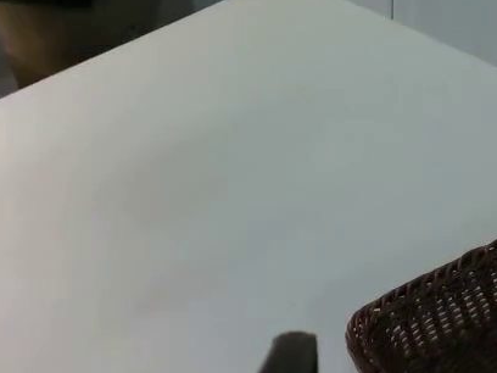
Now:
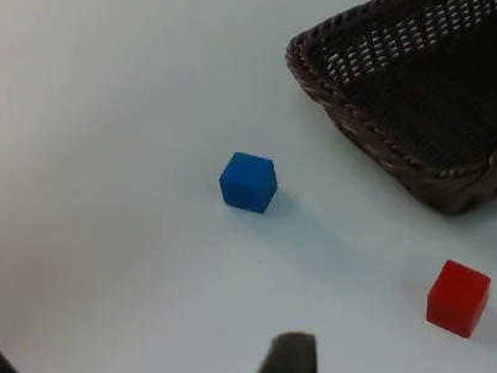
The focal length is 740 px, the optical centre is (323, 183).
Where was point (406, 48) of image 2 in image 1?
[472, 314]
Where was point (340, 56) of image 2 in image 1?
[402, 328]
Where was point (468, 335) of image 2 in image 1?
out of view
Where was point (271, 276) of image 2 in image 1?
out of view
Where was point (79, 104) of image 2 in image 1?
[135, 355]
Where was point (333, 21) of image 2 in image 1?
[396, 293]
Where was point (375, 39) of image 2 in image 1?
[440, 308]
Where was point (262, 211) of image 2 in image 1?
out of view
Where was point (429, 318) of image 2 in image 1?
out of view
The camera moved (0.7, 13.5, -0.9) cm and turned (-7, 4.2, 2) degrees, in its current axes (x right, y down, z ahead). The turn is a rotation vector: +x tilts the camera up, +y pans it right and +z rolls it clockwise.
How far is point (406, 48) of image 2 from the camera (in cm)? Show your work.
Same point in image 1: (472, 314)
Lens distortion: small
With the camera's turn undone = (472, 314) rotated by (7, -4.2, -2) degrees = (417, 217)
Shift in y = 217 - 48 = 169 px
Pixels from centre = 217 - 183 = 34 px
Depth = (focal length * move down - pixels from centre * move ahead) / shift = (740 * 13.5 - 34 * (-0.9)) / 169 = (9990 - (-30.6)) / 169 = 10020.6 / 169 = 59.3 cm
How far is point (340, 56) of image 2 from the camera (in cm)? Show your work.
Same point in image 1: (402, 328)
Lens distortion: small
With the camera's turn undone = (402, 328) rotated by (7, -4.2, -2) degrees = (350, 234)
Shift in y = 234 - 56 = 178 px
Pixels from centre = 234 - 183 = 51 px
Depth = (focal length * move down - pixels from centre * move ahead) / shift = (740 * 13.5 - 51 * (-0.9)) / 178 = (9990 - (-45.9)) / 178 = 10035.9 / 178 = 56.4 cm
